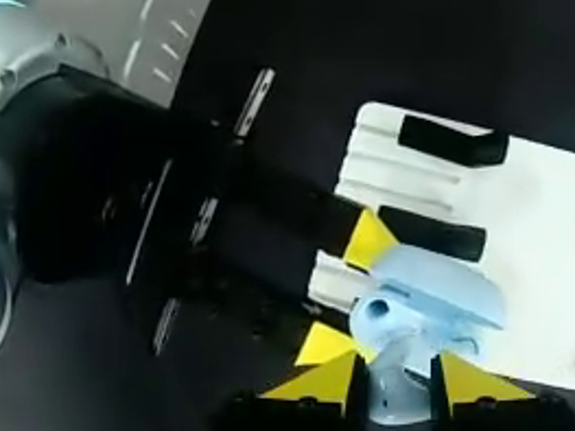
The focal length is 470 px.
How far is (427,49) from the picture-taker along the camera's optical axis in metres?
0.31

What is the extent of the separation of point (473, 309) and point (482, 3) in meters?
0.26

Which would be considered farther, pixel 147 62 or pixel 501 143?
pixel 147 62

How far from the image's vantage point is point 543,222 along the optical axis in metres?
0.27

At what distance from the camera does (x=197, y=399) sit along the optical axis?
13.35 inches

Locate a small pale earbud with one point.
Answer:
(392, 394)

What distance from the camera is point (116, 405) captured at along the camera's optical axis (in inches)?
14.36

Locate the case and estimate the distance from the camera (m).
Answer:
(436, 300), 0.141 m

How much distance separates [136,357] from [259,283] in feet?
0.76

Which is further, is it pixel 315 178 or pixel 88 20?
pixel 88 20

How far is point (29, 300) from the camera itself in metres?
0.40

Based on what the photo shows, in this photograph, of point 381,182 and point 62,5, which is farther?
point 62,5

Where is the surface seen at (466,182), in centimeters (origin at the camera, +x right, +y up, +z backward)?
(11.6, 2.1, -28.6)

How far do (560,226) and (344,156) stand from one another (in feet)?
0.51

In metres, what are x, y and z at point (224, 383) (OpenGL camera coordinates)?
(-0.053, -0.125, -0.332)

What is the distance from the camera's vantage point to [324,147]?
324mm

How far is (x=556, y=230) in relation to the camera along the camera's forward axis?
264mm

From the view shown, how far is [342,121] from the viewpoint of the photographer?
322 mm

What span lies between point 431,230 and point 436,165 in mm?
50
